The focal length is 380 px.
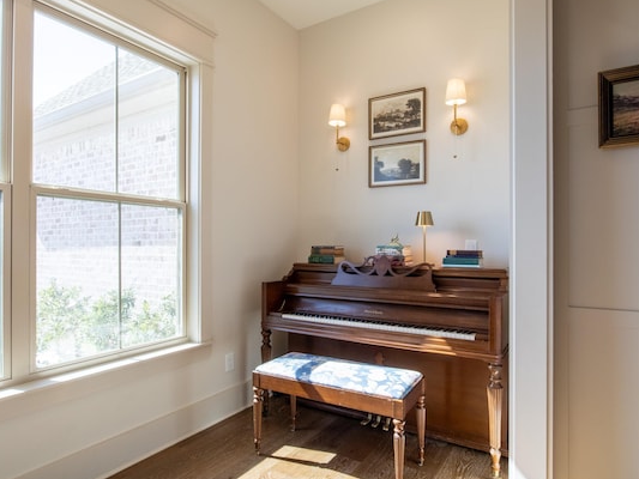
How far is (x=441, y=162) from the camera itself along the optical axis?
8.64 feet

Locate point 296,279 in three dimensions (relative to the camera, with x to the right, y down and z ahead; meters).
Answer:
(-0.16, 0.29, 2.76)

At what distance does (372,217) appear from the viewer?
115 inches

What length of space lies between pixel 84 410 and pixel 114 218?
3.18 ft

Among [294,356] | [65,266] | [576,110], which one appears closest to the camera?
[576,110]

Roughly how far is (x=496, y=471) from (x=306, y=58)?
3244mm

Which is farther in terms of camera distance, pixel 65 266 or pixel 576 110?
pixel 65 266

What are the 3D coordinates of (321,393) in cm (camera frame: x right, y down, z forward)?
(1, 80, 193)

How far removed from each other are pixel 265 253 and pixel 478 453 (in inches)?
75.8

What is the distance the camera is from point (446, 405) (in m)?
2.23

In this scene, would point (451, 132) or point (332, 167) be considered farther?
point (332, 167)

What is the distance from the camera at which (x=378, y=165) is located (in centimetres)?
288

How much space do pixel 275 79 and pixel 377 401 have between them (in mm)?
2495

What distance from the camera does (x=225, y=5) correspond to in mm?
2561

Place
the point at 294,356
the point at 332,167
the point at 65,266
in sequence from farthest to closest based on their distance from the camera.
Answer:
the point at 332,167 → the point at 294,356 → the point at 65,266

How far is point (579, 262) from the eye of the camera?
5.00 ft

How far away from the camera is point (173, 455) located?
83.3 inches

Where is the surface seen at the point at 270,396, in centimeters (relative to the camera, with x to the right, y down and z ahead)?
(-36, 117, 278)

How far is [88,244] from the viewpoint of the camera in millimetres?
1956

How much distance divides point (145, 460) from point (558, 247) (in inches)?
92.0

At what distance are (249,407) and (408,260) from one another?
156cm

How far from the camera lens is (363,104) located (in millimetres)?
2973

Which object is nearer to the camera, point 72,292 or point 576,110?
point 576,110
